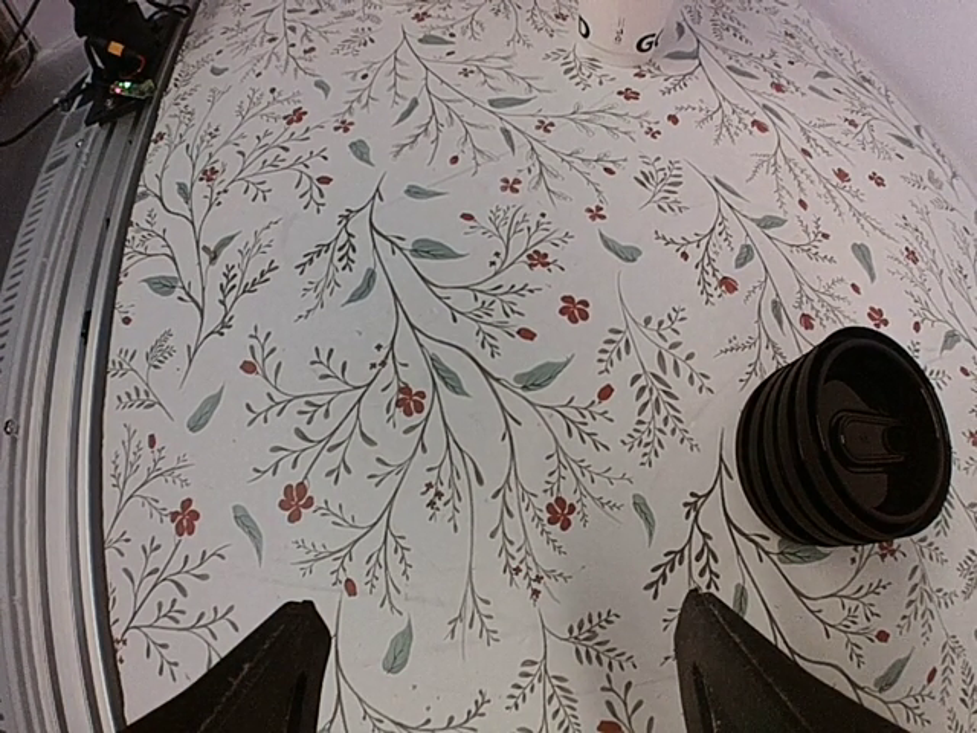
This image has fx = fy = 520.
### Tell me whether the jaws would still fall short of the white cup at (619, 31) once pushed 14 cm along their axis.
yes

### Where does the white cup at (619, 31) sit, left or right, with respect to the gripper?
right

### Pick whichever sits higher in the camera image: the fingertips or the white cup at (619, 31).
the white cup at (619, 31)

